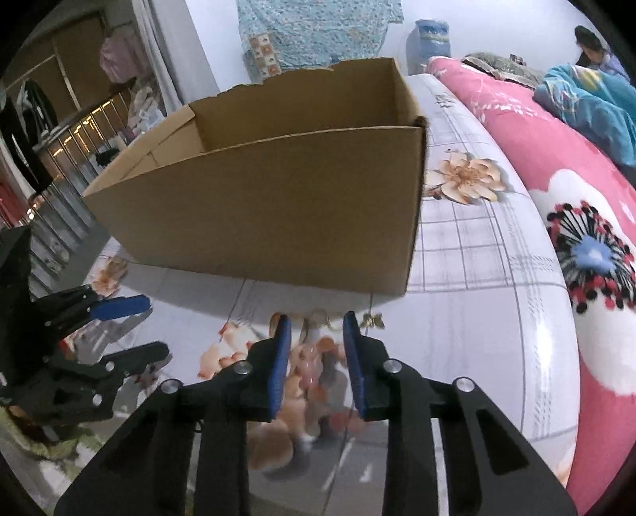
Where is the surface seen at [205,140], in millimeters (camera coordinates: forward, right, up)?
(322, -172, 192)

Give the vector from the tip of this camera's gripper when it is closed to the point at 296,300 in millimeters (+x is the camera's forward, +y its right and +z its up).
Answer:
(41, -14, 10)

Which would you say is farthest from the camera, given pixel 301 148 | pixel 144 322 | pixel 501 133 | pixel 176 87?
pixel 176 87

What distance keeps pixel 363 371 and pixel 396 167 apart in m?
0.072

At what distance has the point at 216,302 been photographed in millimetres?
184

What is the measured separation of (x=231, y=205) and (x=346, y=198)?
0.190 feet

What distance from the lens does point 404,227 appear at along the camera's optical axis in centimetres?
10.2

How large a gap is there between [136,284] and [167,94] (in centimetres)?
190.2

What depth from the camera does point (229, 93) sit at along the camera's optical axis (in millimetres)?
255

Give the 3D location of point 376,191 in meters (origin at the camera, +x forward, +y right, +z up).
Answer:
(0.090, 0.024, 0.028)

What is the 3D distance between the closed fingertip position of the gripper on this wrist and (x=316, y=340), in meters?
0.023

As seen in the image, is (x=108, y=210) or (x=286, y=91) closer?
(x=108, y=210)

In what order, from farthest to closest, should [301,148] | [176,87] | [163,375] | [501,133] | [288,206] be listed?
[176,87] → [501,133] → [163,375] → [288,206] → [301,148]

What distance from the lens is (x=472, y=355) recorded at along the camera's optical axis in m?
0.110

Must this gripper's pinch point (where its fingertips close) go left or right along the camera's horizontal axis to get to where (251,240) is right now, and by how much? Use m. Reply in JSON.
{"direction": "left", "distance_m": 0.038}

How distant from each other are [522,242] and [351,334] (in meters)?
0.150

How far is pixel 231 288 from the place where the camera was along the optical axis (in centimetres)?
18.9

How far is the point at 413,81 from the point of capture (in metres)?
0.429

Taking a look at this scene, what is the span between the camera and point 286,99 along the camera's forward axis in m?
0.252

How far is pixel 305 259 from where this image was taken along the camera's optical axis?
14.4 cm

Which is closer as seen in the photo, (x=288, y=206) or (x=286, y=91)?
(x=288, y=206)

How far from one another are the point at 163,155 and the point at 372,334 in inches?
12.82

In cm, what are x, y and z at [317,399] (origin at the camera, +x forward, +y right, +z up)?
(12.5, 0.2, -7.9)

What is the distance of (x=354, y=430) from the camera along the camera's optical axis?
110mm

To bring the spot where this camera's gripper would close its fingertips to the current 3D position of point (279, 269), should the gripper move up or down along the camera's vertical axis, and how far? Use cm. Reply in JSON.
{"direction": "up", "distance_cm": 3.2}

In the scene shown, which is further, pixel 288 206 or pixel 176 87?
pixel 176 87

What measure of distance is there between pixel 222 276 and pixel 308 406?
128mm
